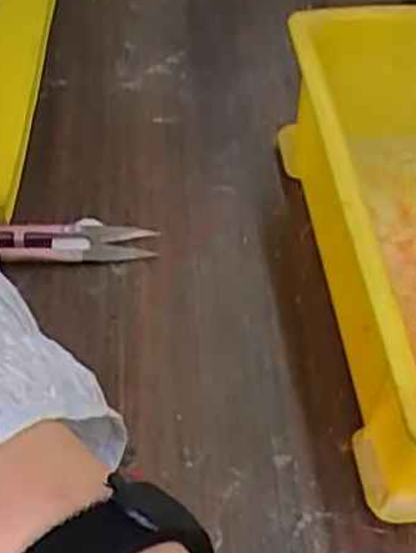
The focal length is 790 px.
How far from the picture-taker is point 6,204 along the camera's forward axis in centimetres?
38.9

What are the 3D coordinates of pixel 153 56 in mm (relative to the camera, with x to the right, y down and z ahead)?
(-33, -130, 486)

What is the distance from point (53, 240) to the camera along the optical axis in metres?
0.39

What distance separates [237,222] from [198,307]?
0.06 meters

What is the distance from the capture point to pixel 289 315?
0.38m

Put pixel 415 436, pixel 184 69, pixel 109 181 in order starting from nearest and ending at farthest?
pixel 415 436 → pixel 109 181 → pixel 184 69

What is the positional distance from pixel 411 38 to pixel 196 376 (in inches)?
8.77

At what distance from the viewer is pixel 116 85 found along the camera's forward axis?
1.568 feet

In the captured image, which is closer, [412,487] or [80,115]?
[412,487]

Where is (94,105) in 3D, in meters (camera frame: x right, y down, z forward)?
(-0.067, -0.100, 0.476)

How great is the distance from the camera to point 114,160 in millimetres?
440

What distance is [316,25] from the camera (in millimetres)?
405

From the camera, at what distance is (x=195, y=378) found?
0.35 m

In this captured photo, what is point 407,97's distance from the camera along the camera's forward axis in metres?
0.52

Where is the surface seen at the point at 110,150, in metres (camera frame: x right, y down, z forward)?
(-0.054, -0.070, 0.447)

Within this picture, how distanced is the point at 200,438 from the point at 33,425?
10.7 centimetres

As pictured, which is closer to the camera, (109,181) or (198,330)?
(198,330)

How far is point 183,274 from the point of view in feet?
1.29

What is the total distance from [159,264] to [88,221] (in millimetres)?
41

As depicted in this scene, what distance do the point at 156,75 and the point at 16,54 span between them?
0.08m

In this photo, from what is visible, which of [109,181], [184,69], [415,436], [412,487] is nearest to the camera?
[415,436]

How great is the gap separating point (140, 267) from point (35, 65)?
0.16 m

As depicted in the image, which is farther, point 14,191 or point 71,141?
point 71,141
